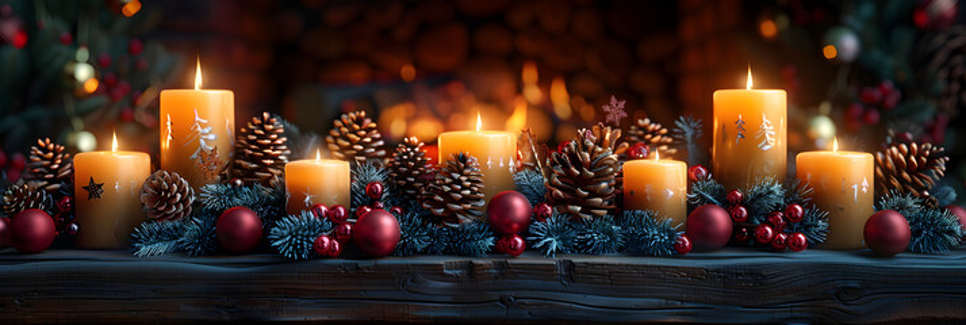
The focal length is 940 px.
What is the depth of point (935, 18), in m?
1.187
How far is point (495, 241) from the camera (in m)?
0.833
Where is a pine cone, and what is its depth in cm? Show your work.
Position in the image: (586, 174)
Opposite edges: (568, 213), (606, 126)
Span in the image = √((606 - 568)² + (213 - 126)²) = 95 px
Actual span ≈ 8.4 cm
Distance = focal length · actual span / span in the image = 940 · 8.4 / 95 = 83.1 cm
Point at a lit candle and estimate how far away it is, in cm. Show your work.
Position in the image: (196, 132)
Opposite edges: (196, 187), (199, 61)
Span in the image = √((199 - 196)² + (187 - 61)²) = 126 px
Actual span ≈ 11.7 cm
Distance = focal length · actual span / span in the image = 940 · 11.7 / 126 = 87.3 cm
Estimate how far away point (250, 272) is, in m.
0.788
